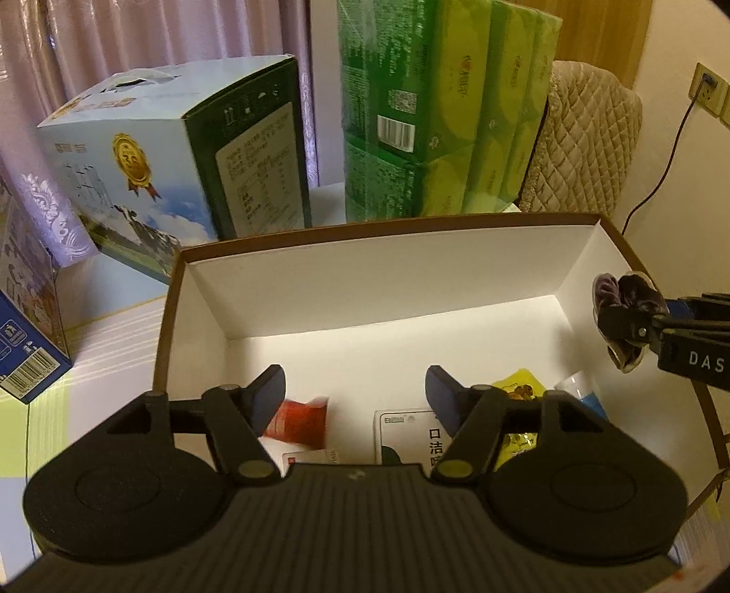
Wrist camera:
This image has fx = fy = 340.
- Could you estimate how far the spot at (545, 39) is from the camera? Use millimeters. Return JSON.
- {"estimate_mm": 235}
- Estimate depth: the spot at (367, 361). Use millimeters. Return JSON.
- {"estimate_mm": 281}
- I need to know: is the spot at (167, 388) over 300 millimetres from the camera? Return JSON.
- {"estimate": false}
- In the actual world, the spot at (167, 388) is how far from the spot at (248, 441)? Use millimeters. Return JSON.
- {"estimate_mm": 112}
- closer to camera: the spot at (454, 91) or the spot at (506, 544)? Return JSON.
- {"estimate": "spot at (506, 544)"}
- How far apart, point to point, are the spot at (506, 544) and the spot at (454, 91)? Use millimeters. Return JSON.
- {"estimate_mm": 254}
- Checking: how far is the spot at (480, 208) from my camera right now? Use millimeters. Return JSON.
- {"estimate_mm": 356}
